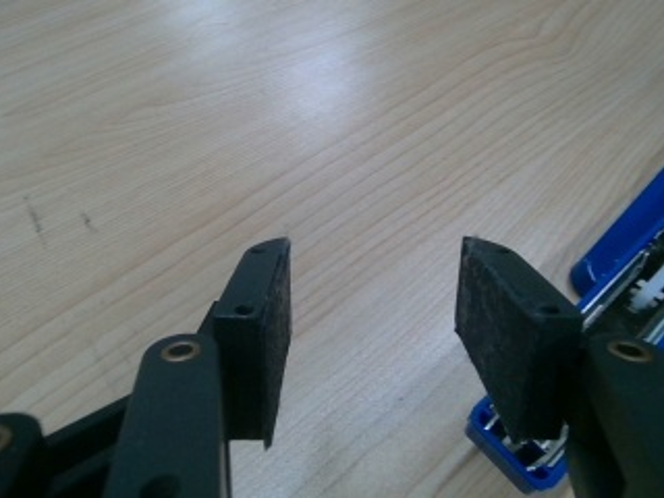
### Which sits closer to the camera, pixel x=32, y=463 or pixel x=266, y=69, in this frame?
pixel x=32, y=463

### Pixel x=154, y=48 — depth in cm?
30.4

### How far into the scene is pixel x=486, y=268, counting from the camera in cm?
8.9

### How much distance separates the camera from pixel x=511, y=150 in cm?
23.0

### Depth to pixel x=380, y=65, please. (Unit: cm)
27.9

